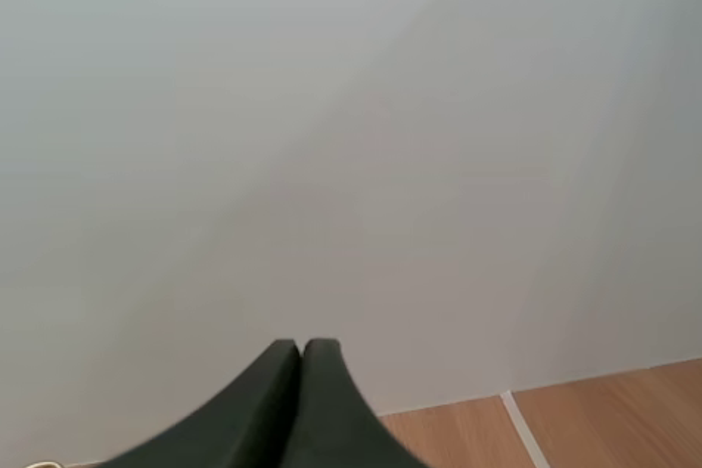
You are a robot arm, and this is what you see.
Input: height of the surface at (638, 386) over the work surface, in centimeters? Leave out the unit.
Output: 0.0
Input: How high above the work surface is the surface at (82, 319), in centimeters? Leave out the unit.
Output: 17.5
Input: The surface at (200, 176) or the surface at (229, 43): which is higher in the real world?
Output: surface at (229, 43)
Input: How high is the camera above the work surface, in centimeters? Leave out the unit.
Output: 41.6
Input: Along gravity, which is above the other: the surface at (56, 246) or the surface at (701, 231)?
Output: surface at (56, 246)
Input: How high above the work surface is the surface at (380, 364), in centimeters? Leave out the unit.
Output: 6.6
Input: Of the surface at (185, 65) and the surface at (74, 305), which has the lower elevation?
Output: surface at (74, 305)
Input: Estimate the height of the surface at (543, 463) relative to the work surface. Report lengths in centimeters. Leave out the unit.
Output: 0.0
